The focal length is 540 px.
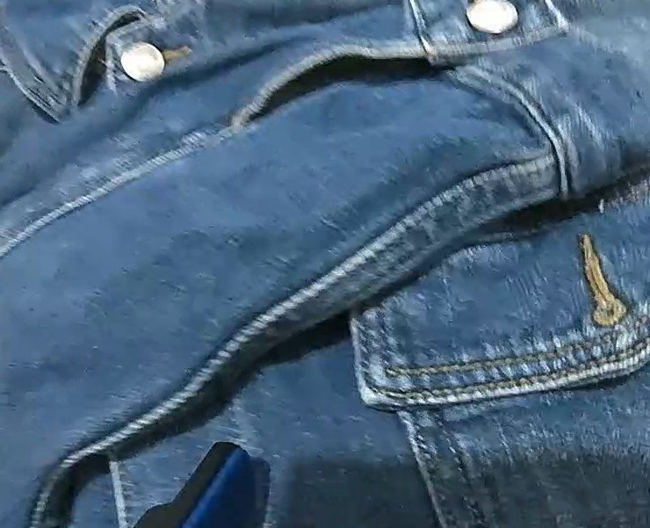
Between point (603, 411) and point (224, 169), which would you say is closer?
point (603, 411)

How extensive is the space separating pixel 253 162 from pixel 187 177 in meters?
0.022

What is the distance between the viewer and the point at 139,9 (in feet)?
0.662

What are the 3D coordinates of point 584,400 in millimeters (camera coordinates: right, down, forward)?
(60, 32, 112)

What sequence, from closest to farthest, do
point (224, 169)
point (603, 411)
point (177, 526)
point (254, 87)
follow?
point (177, 526) < point (603, 411) < point (224, 169) < point (254, 87)

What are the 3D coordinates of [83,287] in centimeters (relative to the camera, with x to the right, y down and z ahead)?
(-7.2, 0.6, 14.9)

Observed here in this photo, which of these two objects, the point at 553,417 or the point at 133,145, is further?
the point at 133,145

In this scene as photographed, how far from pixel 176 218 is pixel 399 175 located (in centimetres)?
6.4

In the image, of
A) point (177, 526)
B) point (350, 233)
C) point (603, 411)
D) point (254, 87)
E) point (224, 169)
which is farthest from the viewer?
point (254, 87)

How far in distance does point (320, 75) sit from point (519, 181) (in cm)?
7.8

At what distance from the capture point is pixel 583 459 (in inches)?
4.13

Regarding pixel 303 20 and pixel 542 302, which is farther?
pixel 303 20

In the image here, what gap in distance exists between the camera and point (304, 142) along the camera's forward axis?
154 mm

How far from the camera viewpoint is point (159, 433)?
135 millimetres

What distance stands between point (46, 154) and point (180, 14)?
0.252 ft

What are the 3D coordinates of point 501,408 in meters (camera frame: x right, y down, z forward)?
(0.040, 0.034, 0.117)

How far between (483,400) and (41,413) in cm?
12.5

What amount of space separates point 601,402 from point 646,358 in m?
0.017

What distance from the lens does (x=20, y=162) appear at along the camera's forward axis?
20.2 cm

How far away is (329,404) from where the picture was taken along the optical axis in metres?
0.127

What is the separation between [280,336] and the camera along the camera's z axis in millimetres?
132

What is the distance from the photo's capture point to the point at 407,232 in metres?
0.131

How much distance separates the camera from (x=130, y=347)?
0.451 feet
